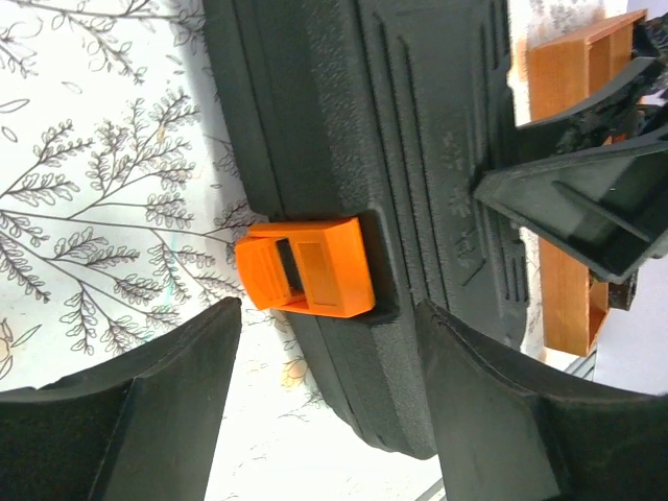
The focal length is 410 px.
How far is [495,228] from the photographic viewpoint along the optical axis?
21.3cm

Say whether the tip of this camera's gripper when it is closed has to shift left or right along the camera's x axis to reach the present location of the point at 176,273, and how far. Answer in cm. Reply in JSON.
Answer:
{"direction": "left", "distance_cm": 5.9}

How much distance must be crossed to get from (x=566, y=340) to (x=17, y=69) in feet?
1.78

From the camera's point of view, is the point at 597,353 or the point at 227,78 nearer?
the point at 227,78

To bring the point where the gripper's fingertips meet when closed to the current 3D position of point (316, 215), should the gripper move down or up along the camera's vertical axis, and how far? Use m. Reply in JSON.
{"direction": "up", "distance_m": 0.033}

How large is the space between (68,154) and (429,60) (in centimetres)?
13.2

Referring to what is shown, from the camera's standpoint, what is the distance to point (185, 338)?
0.333ft

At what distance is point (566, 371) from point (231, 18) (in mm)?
648

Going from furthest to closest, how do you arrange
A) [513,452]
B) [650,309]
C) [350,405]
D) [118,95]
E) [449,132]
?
[650,309], [350,405], [449,132], [118,95], [513,452]

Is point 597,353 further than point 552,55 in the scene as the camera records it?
Yes

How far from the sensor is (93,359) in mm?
141

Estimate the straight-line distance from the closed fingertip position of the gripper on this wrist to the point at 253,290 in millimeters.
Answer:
32

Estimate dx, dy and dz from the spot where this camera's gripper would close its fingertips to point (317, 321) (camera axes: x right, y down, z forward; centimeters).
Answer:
(-0.4, 1.0, 2.6)

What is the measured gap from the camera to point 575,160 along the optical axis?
179mm

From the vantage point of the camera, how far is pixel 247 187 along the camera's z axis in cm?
16.6

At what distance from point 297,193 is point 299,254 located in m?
0.02

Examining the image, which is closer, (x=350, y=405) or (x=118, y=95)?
(x=118, y=95)

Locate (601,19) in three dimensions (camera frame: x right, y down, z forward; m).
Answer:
(0.346, -0.309, 0.524)

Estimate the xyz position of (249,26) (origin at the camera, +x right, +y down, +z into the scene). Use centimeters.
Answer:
(-2.8, -7.5, 13.1)

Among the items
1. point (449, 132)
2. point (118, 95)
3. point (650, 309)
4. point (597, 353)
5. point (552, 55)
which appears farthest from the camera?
point (597, 353)

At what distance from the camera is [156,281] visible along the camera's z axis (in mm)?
154

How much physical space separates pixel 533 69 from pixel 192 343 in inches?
15.70

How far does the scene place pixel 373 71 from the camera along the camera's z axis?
13.2 centimetres

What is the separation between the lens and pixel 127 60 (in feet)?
0.45

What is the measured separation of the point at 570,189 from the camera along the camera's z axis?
0.19 meters

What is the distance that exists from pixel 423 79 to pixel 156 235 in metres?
0.12

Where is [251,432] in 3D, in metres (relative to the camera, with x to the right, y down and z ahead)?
(-0.041, 0.085, 0.194)
